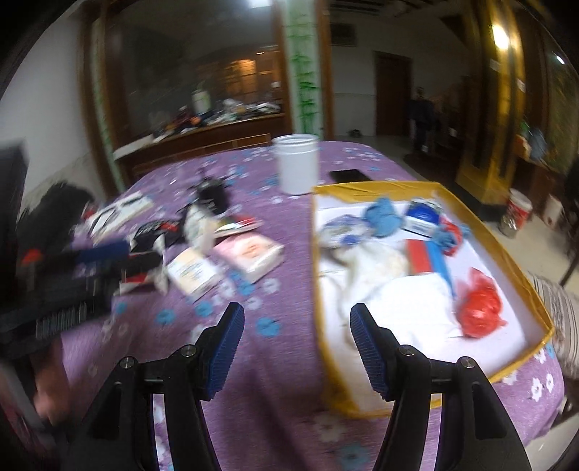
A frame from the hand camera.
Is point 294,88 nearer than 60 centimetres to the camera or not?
No
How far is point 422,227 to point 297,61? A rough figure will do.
About 134 centimetres
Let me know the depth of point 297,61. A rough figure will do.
About 101 centimetres
